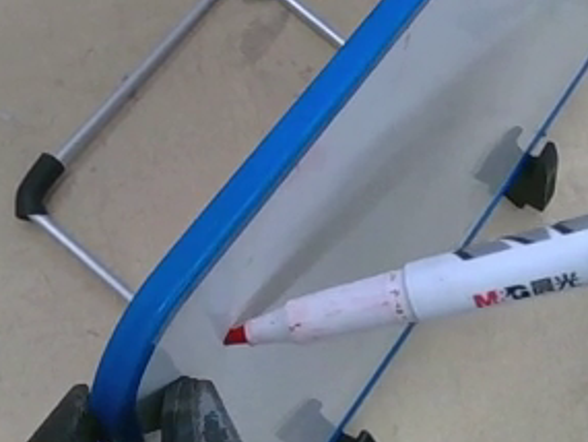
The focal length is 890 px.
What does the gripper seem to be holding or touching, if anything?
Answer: Its dark jaws appear to be on either side of a blue rim at the bottom left.
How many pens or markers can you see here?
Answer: Just one
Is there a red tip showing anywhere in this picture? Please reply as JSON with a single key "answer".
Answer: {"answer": "yes"}
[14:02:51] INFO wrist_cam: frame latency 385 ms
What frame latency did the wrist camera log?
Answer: 385 ms
Say which is more distant from the camera: point column 93, row 44 or point column 223, row 219.
Answer: point column 93, row 44
Depth of point column 194, row 85 from the viewer?
Answer: approximately 36.7 cm
Is the white marker @ column 461, row 288 nearer to the point the photo was taken from than point column 434, row 335?
Answer: yes
